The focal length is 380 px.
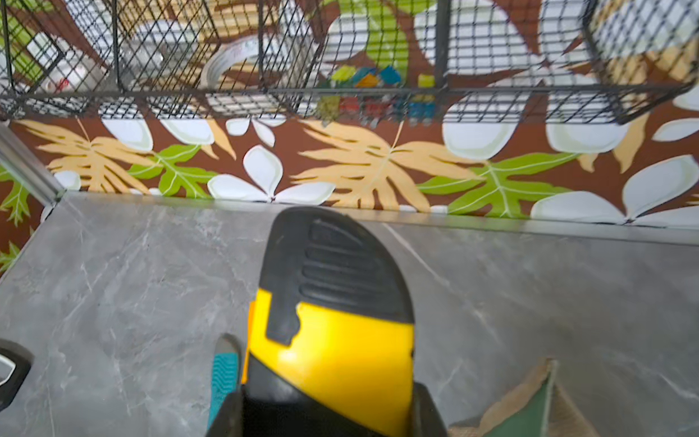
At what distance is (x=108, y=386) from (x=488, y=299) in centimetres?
49.3

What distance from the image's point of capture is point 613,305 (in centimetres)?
48.1

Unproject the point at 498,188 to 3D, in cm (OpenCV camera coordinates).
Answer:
(19.6, -3.9, 54.1)

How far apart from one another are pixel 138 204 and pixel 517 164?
1.983ft

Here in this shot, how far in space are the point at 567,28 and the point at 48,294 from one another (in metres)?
0.75

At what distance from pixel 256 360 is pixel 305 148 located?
462mm

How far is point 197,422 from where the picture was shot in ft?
1.43

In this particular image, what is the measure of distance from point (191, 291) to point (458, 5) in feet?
1.54

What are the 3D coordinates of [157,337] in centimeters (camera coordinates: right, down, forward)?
(-26.5, 15.1, 49.5)

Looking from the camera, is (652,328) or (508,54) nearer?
(508,54)

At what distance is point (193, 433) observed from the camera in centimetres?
42.9

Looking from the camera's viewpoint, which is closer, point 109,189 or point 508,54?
point 508,54

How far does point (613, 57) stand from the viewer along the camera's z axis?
0.38m

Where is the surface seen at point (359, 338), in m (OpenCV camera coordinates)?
(0.002, 0.024, 0.083)

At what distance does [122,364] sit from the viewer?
47.8cm

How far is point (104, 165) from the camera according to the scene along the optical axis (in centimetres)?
62.6

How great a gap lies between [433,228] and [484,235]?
6.6cm

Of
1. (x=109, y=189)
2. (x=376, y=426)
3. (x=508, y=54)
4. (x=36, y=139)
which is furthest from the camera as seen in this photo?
(x=109, y=189)

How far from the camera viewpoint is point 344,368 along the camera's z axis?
81mm

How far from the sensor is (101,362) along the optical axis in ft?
1.58

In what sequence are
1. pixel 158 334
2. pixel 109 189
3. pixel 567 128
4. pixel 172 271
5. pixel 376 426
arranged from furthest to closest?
pixel 109 189
pixel 172 271
pixel 158 334
pixel 567 128
pixel 376 426

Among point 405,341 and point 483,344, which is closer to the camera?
point 405,341

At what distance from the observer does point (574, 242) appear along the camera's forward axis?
0.53 metres
